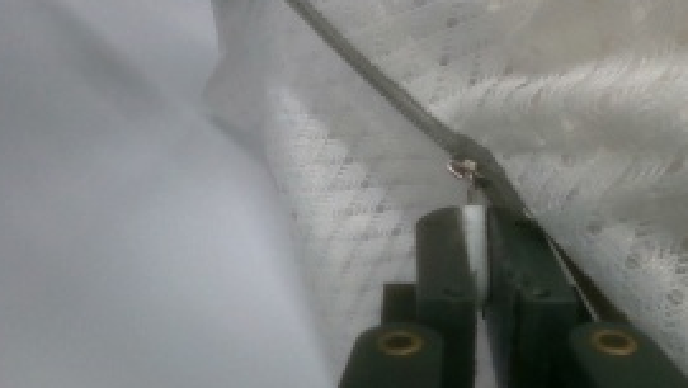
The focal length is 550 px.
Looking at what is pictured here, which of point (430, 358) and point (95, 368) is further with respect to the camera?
point (95, 368)

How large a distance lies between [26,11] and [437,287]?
0.191 metres

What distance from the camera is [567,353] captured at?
0.063 meters

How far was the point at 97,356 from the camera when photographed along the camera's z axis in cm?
16.6

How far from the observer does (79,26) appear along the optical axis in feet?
0.654

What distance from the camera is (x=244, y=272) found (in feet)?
0.543

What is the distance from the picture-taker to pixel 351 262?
0.125m

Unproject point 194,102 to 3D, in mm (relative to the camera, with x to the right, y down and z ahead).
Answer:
(-46, -29, 184)

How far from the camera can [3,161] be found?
0.622 ft

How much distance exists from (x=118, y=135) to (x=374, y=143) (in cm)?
10.2

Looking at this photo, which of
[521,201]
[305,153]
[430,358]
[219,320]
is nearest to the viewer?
[430,358]

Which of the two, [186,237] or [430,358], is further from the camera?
[186,237]

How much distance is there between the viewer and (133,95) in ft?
0.619

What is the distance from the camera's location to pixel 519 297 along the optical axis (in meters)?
0.070

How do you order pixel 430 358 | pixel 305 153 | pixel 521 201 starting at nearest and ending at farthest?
pixel 430 358 → pixel 521 201 → pixel 305 153

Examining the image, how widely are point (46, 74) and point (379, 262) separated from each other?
0.454 ft

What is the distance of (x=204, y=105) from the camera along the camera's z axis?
7.22 inches

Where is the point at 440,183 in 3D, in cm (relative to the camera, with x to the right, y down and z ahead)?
(2.0, -0.2, 11.1)

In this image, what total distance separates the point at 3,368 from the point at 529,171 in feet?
0.526

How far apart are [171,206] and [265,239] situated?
3.1cm

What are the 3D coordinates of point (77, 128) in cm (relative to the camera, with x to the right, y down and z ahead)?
(-8.3, -2.1, 18.8)

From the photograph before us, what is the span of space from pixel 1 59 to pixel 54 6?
0.081ft

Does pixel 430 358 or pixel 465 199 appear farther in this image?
pixel 465 199
